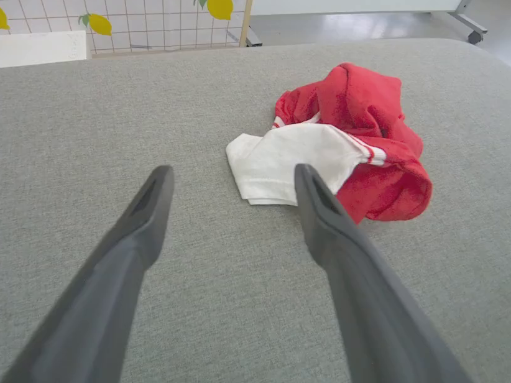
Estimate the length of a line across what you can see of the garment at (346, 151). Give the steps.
Physical span: about 14.5 cm
Endpoints: (239, 190), (409, 129)
Span in the image = sqrt((409 - 239)^2 + (190 - 129)^2) = 181 px
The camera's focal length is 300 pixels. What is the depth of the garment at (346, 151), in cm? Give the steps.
Distance from the camera = focal length * physical span / span in the image = 300 * 14.5 / 181 = 24.0 cm
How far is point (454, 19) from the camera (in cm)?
152.8
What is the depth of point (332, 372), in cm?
19.4
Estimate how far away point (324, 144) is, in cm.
22.6
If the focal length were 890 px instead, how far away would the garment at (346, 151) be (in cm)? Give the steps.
Distance from the camera = focal length * physical span / span in the image = 890 * 14.5 / 181 = 71.3 cm
